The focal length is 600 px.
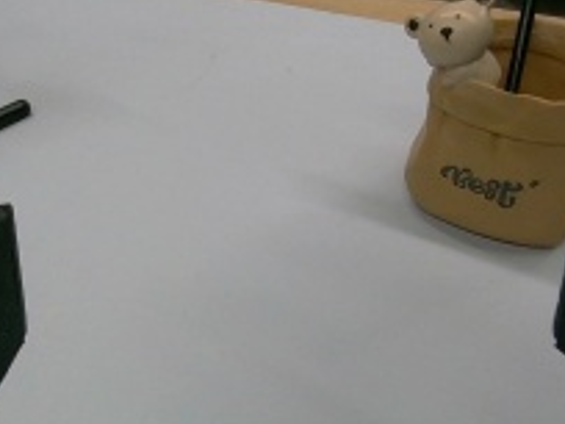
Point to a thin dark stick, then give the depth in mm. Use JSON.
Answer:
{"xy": [524, 23], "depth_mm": 266}

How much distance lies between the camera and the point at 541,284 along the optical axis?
0.26 metres

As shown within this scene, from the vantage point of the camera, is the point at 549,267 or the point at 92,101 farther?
the point at 92,101

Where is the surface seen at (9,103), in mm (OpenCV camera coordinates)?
(-192, -76, 407)

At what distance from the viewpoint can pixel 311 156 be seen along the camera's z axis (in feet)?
1.11

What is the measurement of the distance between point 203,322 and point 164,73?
8.93 inches

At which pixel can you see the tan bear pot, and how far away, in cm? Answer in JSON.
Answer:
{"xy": [519, 142], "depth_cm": 24.0}

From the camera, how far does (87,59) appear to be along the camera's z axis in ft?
1.47

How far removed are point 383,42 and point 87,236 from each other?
25.3cm

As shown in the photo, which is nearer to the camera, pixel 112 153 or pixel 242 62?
pixel 112 153

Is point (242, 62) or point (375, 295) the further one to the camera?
point (242, 62)

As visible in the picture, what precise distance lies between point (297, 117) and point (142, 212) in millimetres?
115

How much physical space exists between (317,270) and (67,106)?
0.23 m

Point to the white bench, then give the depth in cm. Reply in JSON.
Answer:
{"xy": [203, 234], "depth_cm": 29.6}

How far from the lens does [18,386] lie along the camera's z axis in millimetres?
236

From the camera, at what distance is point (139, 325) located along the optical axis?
0.26m

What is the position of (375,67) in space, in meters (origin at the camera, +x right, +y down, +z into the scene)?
(0.061, -0.096, 0.404)

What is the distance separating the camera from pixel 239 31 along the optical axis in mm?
462

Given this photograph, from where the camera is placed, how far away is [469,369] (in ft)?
0.76

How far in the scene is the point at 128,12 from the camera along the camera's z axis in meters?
0.51
